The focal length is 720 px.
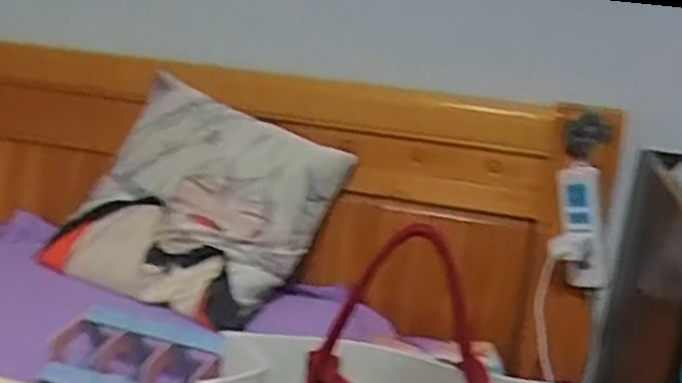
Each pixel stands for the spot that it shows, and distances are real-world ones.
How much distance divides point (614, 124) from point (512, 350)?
401 millimetres

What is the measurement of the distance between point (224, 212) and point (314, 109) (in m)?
0.227

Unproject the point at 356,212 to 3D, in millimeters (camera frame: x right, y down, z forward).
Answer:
(26, 34, 1182)

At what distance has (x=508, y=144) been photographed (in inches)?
40.41

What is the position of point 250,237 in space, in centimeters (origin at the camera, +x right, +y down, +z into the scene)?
(-14.0, 7.0, 110.8)

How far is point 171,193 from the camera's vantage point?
1.158m

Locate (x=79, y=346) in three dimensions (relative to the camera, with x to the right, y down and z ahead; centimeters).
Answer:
(-30.8, 18.3, 84.9)

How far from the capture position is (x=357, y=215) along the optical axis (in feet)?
3.904

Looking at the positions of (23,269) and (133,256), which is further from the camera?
(23,269)

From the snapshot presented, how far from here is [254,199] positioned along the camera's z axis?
1126 mm

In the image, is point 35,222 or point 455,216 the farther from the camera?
point 35,222

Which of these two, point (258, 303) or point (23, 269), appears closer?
point (258, 303)

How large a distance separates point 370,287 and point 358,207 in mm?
133

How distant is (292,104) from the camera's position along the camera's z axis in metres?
1.227

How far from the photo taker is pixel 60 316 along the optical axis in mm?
1287

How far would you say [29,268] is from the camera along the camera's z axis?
1281mm

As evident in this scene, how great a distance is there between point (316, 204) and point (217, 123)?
0.671 ft

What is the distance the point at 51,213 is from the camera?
1.328 meters

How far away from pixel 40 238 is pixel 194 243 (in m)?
0.362

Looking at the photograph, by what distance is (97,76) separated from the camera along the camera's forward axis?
1.257 meters

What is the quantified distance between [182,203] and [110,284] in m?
0.167
